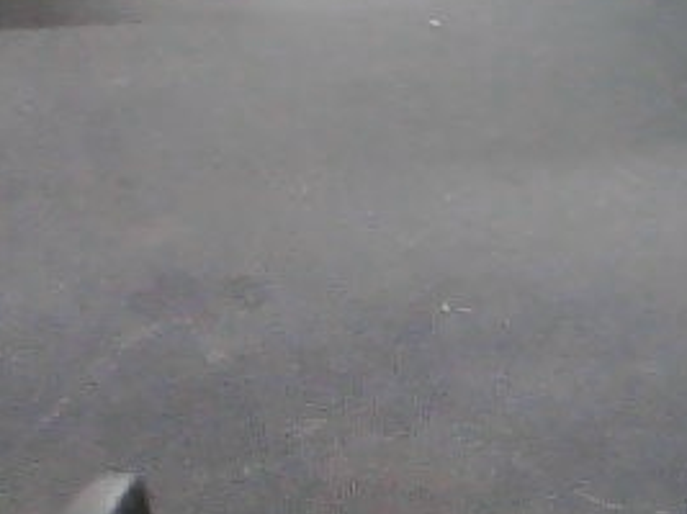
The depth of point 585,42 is 100.4 cm.
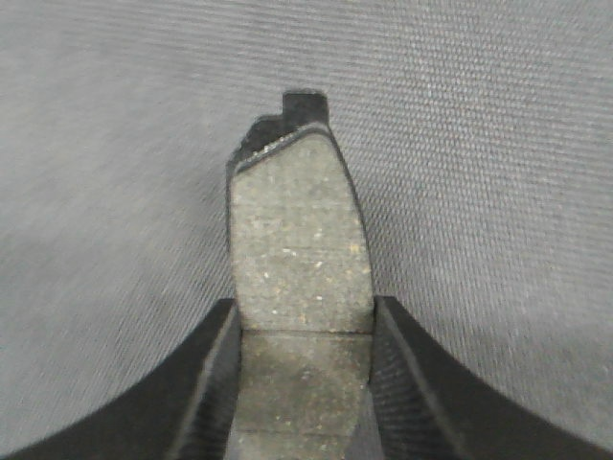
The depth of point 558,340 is 16.5 cm.
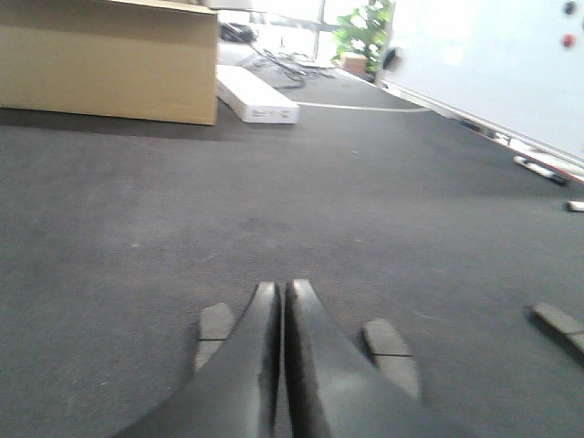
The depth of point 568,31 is 106.9 cm.
